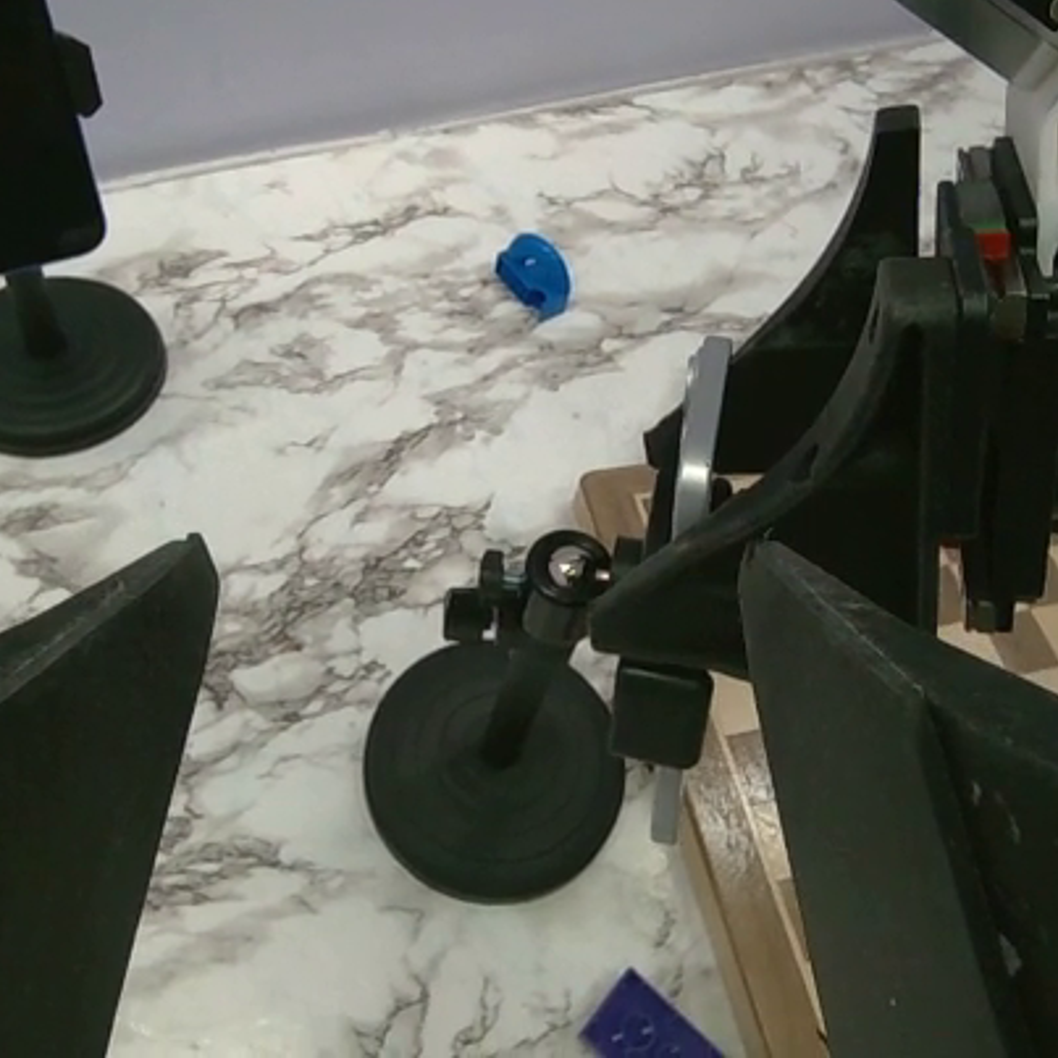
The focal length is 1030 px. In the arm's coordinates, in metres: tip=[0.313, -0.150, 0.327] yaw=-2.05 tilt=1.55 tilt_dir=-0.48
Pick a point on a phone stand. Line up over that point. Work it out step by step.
Phone stand: pixel (53, 363)
Where the gripper would land: (394, 997)
Error right in the image ≈ -0.195 m
Error up in the image ≈ 0.278 m
Image right, in the arm's axes = (cos(yaw), sin(yaw)) = (cos(-2.05), sin(-2.05)) = (-0.461, -0.887)
Image up, in the arm's axes = (-sin(yaw), cos(yaw)) = (0.887, -0.461)
Move = error right · image right + error up · image up = -0.195 · (-0.461, -0.887) + 0.278 · (0.887, -0.461) = (0.336, 0.045) m
Goal = tip + move = (0.313, -0.150) + (0.336, 0.045) = (0.649, -0.105) m
Length of the move = √(0.336² + 0.045²) = 0.339 m
Lined up already (within 0.02 m)? 0.339 ≥ 0.02, so no
